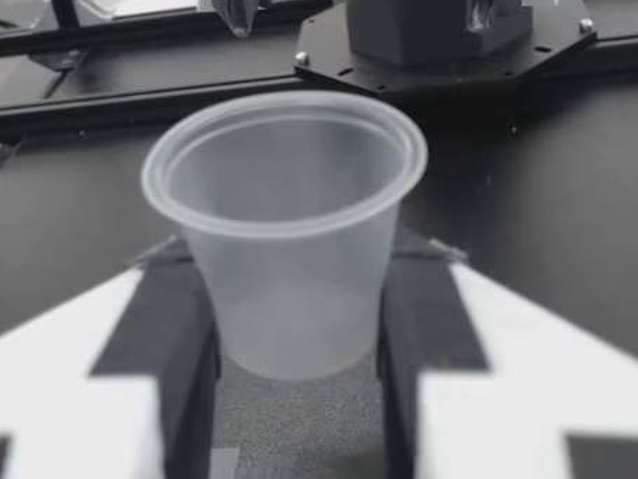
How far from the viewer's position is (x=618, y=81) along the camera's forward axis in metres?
0.581

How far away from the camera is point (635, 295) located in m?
0.400

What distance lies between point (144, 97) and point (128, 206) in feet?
0.429

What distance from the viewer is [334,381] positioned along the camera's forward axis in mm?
381

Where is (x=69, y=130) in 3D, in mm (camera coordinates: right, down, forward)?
(-187, -82, 669)

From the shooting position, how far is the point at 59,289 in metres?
0.478

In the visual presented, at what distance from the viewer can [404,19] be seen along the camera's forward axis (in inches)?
22.28

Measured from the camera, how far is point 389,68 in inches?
23.27

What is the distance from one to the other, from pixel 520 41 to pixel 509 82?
0.156 ft

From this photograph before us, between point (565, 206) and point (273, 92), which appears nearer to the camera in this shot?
point (565, 206)

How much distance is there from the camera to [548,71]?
1.923 feet

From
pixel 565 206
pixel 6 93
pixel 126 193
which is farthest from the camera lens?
pixel 6 93

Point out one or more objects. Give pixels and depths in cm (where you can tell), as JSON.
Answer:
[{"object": "dark worktop", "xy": [630, 186], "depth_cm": 47.7}, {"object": "clear plastic cup", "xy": [285, 228]}]

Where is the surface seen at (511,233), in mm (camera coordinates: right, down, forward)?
(97, -3, 457)

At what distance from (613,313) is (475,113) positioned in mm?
214

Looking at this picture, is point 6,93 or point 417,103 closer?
point 417,103

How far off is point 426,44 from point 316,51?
0.305ft

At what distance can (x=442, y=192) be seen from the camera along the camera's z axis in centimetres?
50.2
